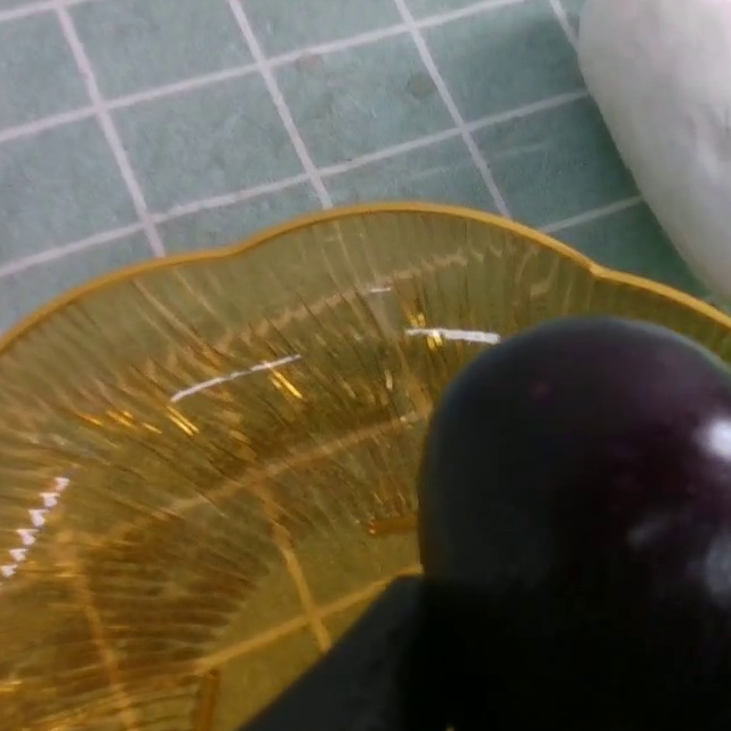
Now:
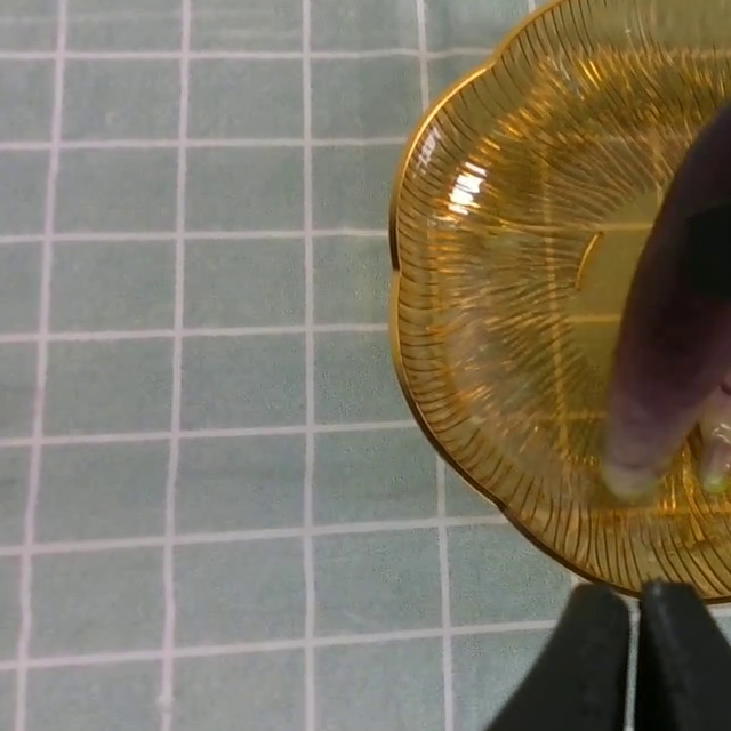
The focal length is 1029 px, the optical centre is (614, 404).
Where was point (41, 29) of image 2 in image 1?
out of view
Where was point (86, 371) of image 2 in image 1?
out of view
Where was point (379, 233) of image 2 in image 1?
out of view
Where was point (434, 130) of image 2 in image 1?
out of view
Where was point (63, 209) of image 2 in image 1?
out of view
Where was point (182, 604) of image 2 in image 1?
out of view
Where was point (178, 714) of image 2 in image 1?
out of view
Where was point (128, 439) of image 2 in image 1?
out of view
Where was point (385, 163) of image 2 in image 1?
out of view
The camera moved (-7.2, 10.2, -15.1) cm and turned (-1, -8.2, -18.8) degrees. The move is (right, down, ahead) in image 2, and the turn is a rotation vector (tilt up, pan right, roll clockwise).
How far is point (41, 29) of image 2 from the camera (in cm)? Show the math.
In image 1: out of view, so can't triangulate
Depth ~ 41.6 cm
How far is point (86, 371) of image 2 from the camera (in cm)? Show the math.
In image 1: out of view, so can't triangulate
Depth ~ 38.3 cm
